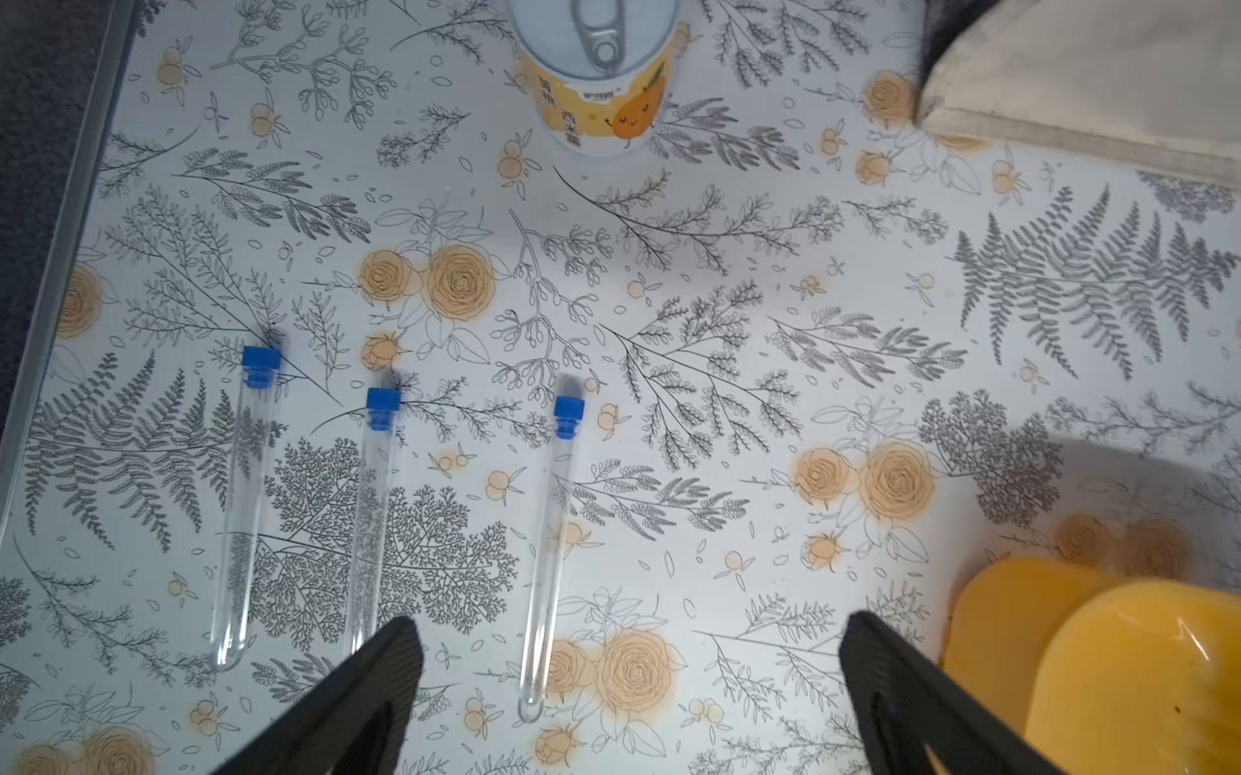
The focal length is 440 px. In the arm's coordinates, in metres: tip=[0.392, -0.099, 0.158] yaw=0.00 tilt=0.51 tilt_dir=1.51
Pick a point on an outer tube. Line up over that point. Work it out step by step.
Outer tube: at (549, 555)
Where the gripper would land: (617, 494)
Error right in the picture ≈ -0.036 m
Error up in the picture ≈ -0.029 m
Picture right, in the arm's axes = (cos(yaw), sin(yaw)) = (cos(0.00), sin(0.00)) = (1.000, 0.000)
Picture up, in the arm's axes = (-sin(yaw), cos(yaw)) = (0.000, 1.000)
Move = error right × picture right + error up × picture up = -0.036 × (1.000, 0.000) + (-0.029) × (0.000, 1.000) = (-0.036, -0.029) m
New position = tip + move = (0.392, -0.099) + (-0.036, -0.029) = (0.356, -0.128) m
Length of the move = √((-0.036)² + (-0.029)²) = 0.046 m
Already lined up (within 0.02 m)? 0.046 ≥ 0.02, so no
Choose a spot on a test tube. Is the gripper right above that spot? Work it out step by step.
Test tube: at (260, 359)
Where the gripper would land: (617, 494)
Error right in the picture ≈ -0.187 m
Error up in the picture ≈ 0.068 m
Picture right, in the arm's axes = (cos(yaw), sin(yaw)) = (cos(0.00), sin(0.00)) = (1.000, 0.000)
Picture up, in the arm's axes = (-sin(yaw), cos(yaw)) = (0.000, 1.000)
Move = error right × picture right + error up × picture up = -0.187 × (1.000, 0.000) + 0.068 × (0.000, 1.000) = (-0.187, 0.068) m
New position = tip + move = (0.392, -0.099) + (-0.187, 0.068) = (0.205, -0.031) m
Length of the move = √((-0.187)² + 0.068²) = 0.199 m
Lined up (within 0.02 m)? 0.199 ≥ 0.02, so no
